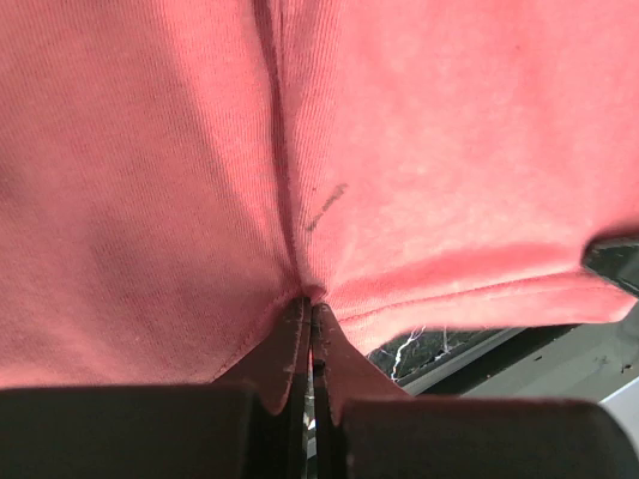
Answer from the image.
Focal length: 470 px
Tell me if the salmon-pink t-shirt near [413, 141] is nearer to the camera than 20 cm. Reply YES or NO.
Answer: YES.
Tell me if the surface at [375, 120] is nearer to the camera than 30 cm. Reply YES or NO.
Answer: YES.
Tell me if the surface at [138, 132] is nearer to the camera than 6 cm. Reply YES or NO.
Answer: NO.
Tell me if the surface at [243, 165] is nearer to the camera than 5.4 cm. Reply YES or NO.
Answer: NO.
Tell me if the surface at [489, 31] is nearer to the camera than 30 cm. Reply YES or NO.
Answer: YES.
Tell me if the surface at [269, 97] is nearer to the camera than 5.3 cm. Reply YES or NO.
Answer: NO.
